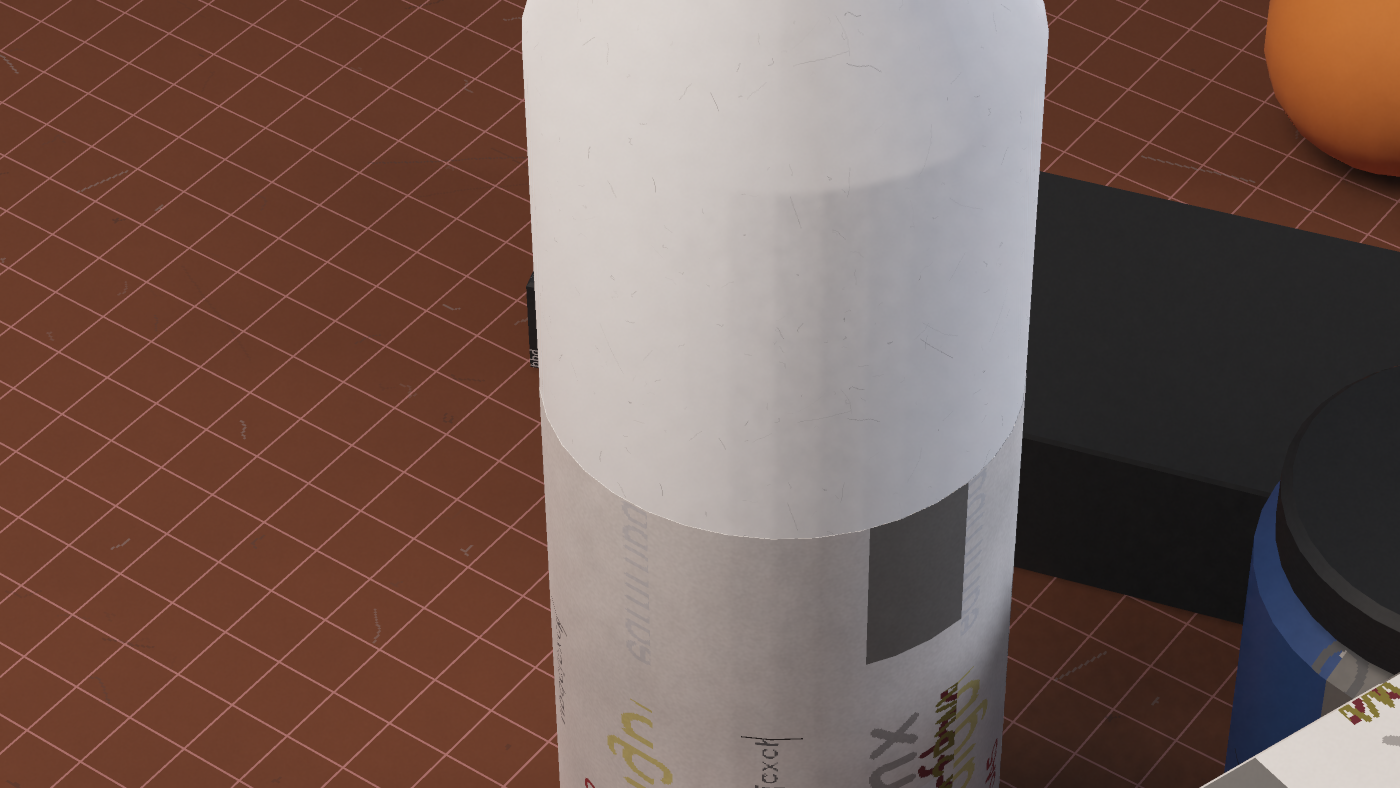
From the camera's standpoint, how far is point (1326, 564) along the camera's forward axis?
69.0cm

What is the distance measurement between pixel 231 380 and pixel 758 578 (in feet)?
0.93

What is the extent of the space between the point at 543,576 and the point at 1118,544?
0.13 metres

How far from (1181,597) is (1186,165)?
16.0 centimetres

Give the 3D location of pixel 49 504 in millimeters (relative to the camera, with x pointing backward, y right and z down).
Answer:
(-881, -152, 26)

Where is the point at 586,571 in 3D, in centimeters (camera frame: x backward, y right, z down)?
(-68.1, -2.1, 3.2)

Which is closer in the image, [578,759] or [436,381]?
[578,759]

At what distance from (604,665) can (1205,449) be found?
191mm

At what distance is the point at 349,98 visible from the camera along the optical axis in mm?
992

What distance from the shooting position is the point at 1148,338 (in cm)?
85.6

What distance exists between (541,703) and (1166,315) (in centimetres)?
16.8

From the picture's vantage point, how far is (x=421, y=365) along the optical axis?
0.92 m

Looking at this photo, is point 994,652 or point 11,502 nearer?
point 994,652

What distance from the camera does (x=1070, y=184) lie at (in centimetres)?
89.7

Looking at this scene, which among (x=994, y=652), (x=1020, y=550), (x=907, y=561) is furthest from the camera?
(x=1020, y=550)

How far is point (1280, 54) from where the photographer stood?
0.94 metres

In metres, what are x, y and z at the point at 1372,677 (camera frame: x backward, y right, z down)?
(-0.691, 0.123, 0.052)

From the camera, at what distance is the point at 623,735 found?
27.62 inches

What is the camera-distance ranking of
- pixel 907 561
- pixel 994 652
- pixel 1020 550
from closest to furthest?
pixel 907 561
pixel 994 652
pixel 1020 550

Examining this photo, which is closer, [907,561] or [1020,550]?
[907,561]

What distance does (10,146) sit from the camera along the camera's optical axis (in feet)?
3.21

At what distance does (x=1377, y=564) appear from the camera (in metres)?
0.69

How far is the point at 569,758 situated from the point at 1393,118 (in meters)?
0.31
